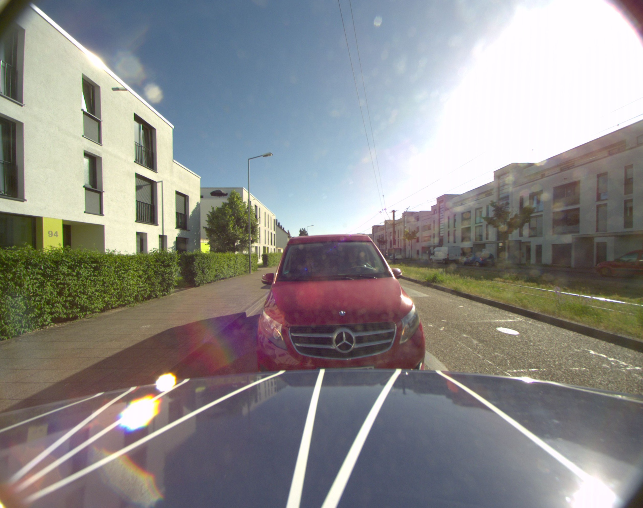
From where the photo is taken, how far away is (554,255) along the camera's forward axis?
24514mm

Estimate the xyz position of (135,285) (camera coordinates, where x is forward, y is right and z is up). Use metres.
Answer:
(6.36, -5.27, -0.81)

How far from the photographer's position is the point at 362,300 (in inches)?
103

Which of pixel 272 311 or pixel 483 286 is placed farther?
pixel 483 286

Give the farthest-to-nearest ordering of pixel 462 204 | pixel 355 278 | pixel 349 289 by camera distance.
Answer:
pixel 462 204 > pixel 355 278 > pixel 349 289

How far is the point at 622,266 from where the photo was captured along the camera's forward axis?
13343mm

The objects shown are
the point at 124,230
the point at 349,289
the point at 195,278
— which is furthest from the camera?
the point at 124,230

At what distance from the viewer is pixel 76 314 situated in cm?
488

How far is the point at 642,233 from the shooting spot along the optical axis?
610 inches

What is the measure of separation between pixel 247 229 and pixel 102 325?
13704mm

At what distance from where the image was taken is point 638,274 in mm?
12620

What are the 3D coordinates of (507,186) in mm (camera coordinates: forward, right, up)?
(32114, 26298, 10007)

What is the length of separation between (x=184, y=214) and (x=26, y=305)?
12273 millimetres

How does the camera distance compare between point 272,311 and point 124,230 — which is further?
point 124,230

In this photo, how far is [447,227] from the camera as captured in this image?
44676mm

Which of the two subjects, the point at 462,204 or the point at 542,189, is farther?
the point at 462,204

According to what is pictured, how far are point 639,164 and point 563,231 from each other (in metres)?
7.36

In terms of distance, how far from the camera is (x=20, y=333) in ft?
13.1

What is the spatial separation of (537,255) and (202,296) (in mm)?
34710

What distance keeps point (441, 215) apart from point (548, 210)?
903 inches

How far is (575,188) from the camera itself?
77.8 feet

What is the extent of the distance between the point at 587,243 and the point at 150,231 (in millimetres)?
32937

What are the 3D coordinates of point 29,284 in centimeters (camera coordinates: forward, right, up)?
(405, -526, -50)
